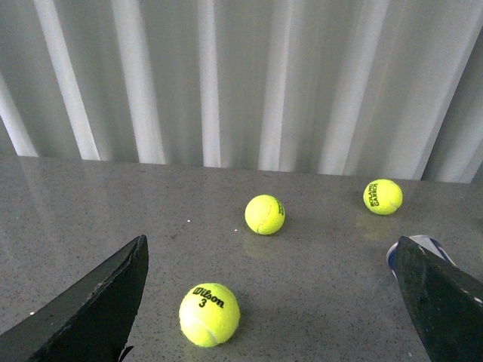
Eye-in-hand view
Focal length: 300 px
### Tell me the width of the yellow ball at 208,308 in the real world.
about 6.8 centimetres

